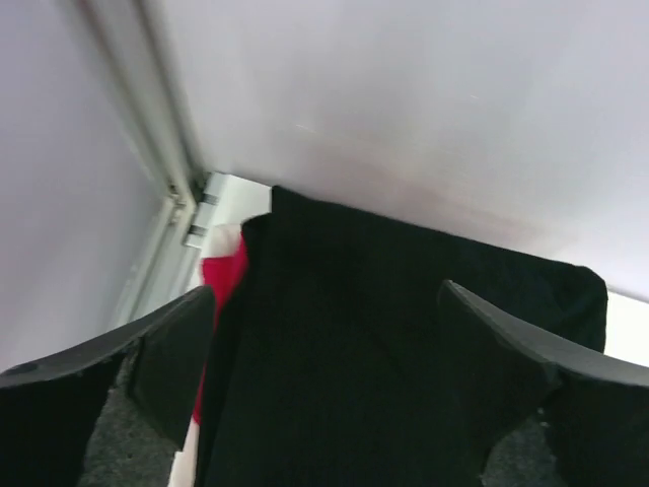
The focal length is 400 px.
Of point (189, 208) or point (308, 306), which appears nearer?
point (308, 306)

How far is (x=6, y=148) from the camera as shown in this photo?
0.481 feet

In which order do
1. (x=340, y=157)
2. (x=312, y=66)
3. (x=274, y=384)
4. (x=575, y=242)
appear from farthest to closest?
(x=575, y=242) > (x=340, y=157) > (x=274, y=384) > (x=312, y=66)

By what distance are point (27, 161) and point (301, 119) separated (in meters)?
0.136

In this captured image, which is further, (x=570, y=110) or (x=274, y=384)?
(x=274, y=384)

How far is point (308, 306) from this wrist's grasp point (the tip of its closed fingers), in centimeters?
11.2

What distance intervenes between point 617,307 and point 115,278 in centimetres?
42.6

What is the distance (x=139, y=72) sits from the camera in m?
0.204

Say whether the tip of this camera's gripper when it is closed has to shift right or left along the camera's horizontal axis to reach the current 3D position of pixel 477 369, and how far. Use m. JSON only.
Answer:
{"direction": "right", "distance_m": 0.044}

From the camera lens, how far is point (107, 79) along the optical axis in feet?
0.632

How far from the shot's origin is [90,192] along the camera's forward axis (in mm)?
215

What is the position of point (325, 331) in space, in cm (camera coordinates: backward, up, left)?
(-25.5, -5.5, 0.3)

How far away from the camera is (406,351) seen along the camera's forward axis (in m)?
0.259

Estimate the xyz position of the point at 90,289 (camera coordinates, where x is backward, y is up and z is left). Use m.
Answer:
(-0.249, -0.028, 0.152)

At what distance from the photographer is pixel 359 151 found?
25.1 centimetres

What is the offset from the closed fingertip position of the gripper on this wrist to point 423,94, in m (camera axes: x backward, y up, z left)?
(-0.039, 0.090, -0.046)

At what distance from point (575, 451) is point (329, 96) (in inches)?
7.28

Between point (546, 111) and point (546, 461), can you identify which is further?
point (546, 111)

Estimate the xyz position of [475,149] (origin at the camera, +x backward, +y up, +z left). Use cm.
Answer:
(-21.8, 5.3, -8.0)

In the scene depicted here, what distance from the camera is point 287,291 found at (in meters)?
0.258

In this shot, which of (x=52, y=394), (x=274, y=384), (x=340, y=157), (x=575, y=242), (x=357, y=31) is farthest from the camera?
(x=575, y=242)

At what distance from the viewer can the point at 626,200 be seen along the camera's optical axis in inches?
8.86

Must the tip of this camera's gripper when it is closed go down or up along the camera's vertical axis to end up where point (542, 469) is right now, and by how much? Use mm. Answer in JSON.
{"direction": "down", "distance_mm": 27}

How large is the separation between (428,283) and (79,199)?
215 millimetres

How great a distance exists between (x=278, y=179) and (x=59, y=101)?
17.1 cm

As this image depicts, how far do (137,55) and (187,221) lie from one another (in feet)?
0.497

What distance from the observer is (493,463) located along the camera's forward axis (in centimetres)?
10.4
